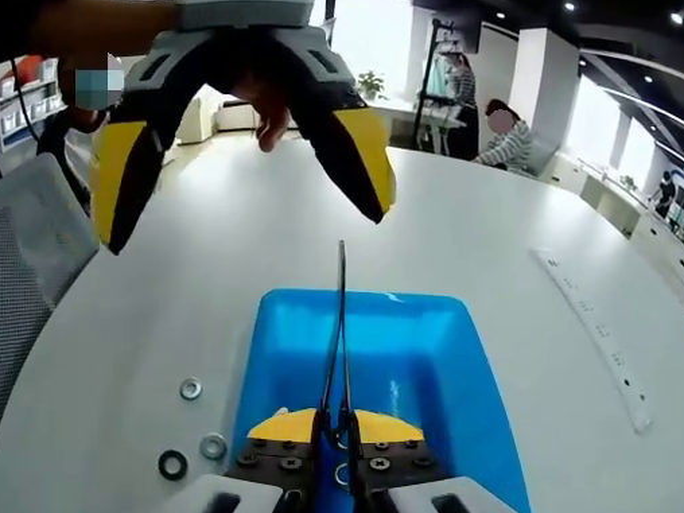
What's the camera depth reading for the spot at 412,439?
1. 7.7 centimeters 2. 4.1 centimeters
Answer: 1. 7.7 centimeters
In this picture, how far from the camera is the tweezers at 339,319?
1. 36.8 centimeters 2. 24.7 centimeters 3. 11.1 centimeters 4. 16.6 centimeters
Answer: 4. 16.6 centimeters
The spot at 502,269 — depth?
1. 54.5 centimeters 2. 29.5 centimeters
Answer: 2. 29.5 centimeters
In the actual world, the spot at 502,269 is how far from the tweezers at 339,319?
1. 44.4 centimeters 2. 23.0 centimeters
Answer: 2. 23.0 centimeters
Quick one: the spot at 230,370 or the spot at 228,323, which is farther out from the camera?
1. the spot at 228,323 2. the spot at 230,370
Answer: 1. the spot at 228,323
